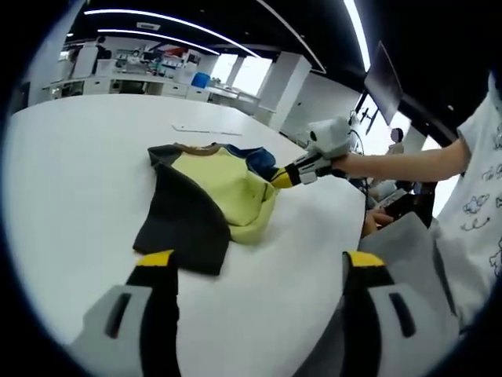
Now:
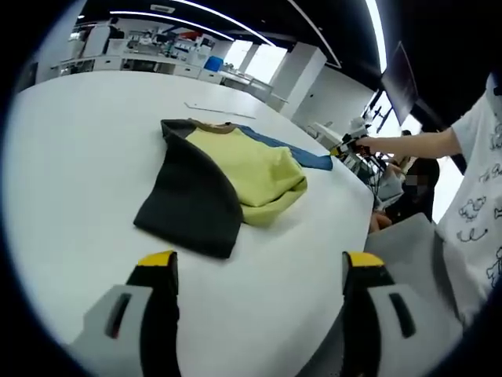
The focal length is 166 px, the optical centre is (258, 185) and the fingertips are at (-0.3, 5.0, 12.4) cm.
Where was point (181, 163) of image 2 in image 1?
[170, 190]
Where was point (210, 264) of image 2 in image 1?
[203, 281]
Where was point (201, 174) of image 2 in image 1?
[188, 199]
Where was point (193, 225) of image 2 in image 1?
[185, 247]
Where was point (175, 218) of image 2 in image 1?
[169, 242]
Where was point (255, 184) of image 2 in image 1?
[239, 203]
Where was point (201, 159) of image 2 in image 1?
[188, 185]
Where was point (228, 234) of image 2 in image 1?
[218, 252]
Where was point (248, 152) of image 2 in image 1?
[232, 172]
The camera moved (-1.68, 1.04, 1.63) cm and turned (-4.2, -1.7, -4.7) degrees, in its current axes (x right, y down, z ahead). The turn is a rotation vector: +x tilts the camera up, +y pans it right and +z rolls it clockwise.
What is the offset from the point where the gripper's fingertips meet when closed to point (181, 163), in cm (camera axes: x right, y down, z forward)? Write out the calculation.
In image 1: (170, 190)
Lens distortion: small
Corrected for the turn = (170, 190) rotated by (4.2, 1.7, 4.7) degrees = (176, 171)
Shift in y = 171 − 163 = 8 px, too small to triangulate
Depth ≈ 19.9 cm
Right of the camera ≈ -10.0 cm
Down from the camera ≈ -2.8 cm
From the fingertips = (right, down, depth) − fingertips = (-10.0, -2.8, 19.9) − (-0.3, 5.0, 12.4) = (-9.7, -7.8, 7.5) cm
If I closed now, would that point be between the fingertips? no
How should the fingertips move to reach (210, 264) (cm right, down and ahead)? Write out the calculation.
In image 1: (203, 281)
Lens distortion: too large to triangulate
Depth ≈ 14.6 cm
Right of the camera ≈ -4.7 cm
Down from the camera ≈ 7.8 cm
From the fingertips = (right, down, depth) − fingertips = (-4.7, 7.8, 14.6) − (-0.3, 5.0, 12.4) = (-4.4, 2.8, 2.2) cm
If I closed now, would that point be between the fingertips? no
